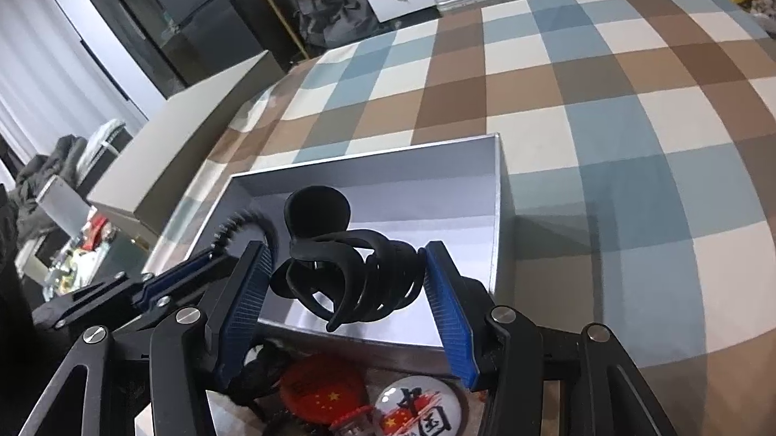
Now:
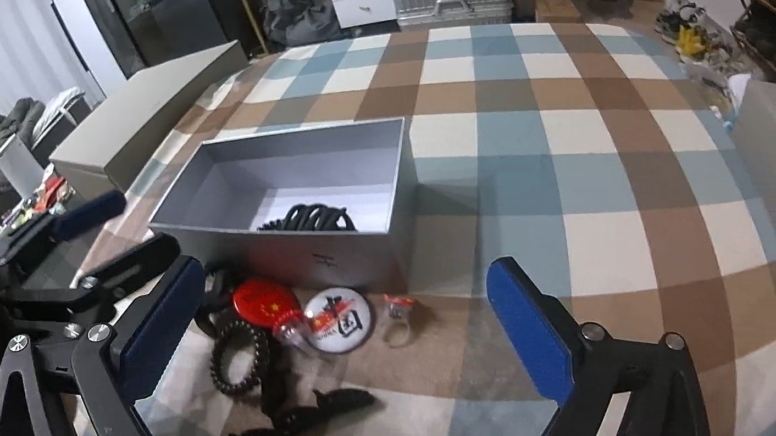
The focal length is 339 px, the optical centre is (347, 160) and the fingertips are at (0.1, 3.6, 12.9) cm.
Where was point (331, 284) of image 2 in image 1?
[410, 370]
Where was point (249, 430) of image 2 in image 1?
out of view
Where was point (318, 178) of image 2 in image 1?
[387, 213]
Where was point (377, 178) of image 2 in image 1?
[460, 210]
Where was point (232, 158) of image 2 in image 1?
[274, 191]
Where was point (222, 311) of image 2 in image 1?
[269, 396]
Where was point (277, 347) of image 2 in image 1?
out of view
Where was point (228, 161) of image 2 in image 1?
[270, 195]
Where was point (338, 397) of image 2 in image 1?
out of view
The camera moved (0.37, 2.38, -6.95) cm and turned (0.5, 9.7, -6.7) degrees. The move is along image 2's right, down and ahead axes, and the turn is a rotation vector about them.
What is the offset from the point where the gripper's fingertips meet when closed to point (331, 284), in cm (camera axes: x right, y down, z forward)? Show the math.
In image 1: (410, 370)
Lens distortion: too large to triangulate
Estimated depth ≈ 20.5 cm
Right of the camera ≈ -1.0 cm
Down from the camera ≈ 7.8 cm
From the fingertips = (right, down, depth) - fingertips = (-1.0, 7.8, 20.5) - (0.1, 3.6, 12.9) = (-1.1, 4.2, 7.6) cm
Would the fingertips close on that exact spot? no
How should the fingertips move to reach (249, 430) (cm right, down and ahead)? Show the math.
In image 1: out of view, so can't triangulate
Estimated depth ≈ 14.1 cm
Right of the camera ≈ -5.6 cm
Down from the camera ≈ 15.3 cm
From the fingertips = (right, down, depth) - fingertips = (-5.6, 15.3, 14.1) - (0.1, 3.6, 12.9) = (-5.7, 11.7, 1.2) cm
Would the fingertips close on that exact spot? no
